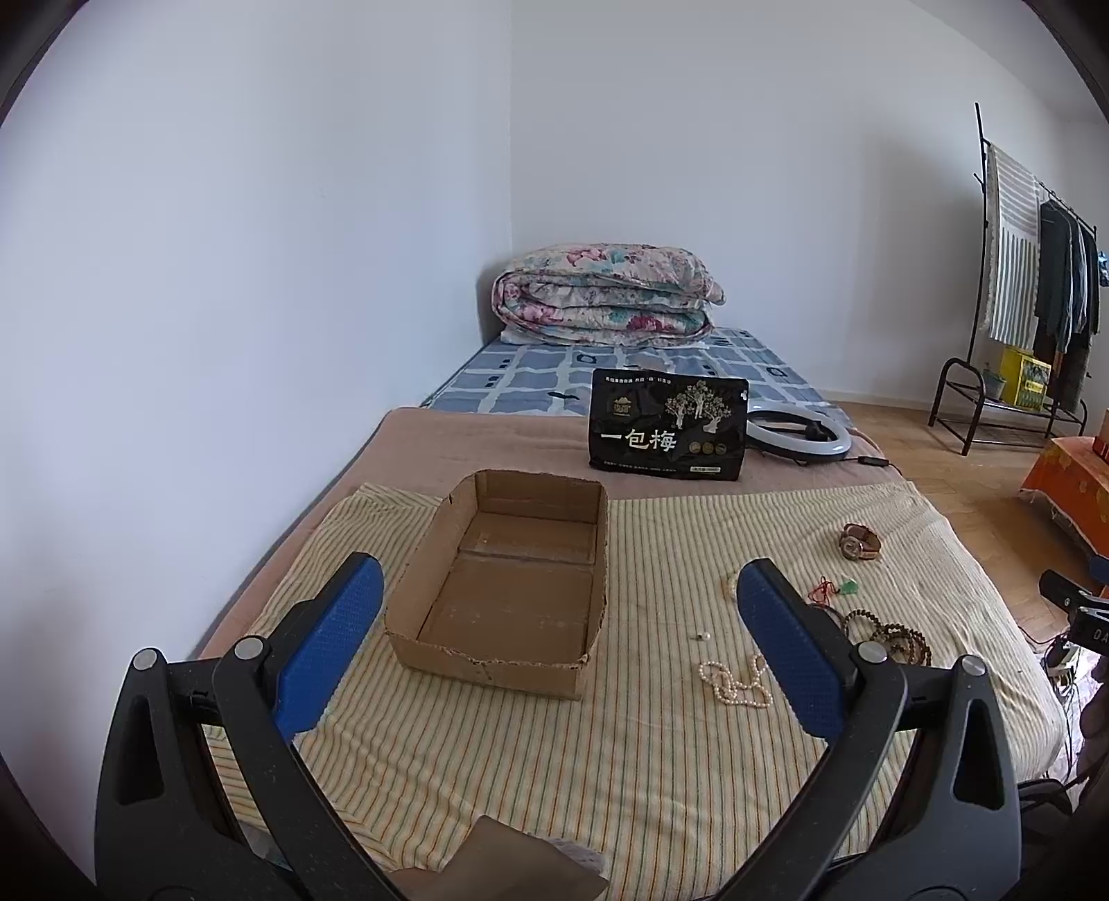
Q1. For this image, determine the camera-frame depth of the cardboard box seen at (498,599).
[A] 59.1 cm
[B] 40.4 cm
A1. B

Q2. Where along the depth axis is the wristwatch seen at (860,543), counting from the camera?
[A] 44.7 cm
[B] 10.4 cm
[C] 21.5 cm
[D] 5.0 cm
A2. A

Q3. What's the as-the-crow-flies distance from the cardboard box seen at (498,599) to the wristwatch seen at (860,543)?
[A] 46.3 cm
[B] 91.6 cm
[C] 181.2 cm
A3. A

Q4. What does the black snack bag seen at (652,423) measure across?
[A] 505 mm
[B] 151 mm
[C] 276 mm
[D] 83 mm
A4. B

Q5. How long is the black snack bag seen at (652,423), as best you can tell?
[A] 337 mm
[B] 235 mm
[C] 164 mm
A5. B

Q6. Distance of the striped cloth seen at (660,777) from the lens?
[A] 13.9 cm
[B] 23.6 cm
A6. B

